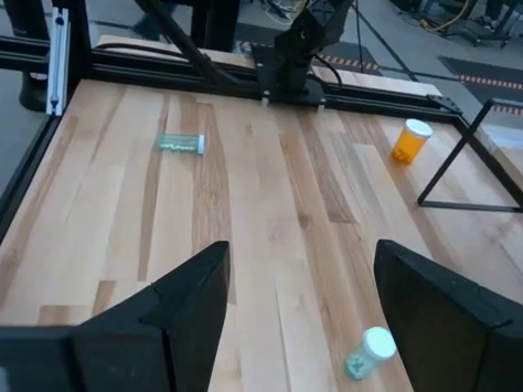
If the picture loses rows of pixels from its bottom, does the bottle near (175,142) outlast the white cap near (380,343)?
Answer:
yes
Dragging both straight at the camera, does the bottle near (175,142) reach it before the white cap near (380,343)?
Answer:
no
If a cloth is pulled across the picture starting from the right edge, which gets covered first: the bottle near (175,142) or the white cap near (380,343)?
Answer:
the white cap
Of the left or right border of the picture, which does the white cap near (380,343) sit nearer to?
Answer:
right
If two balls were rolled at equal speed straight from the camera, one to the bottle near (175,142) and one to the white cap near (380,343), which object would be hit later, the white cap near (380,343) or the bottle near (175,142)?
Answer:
the bottle
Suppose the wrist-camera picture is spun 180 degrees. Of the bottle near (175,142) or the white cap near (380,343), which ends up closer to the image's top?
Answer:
the white cap
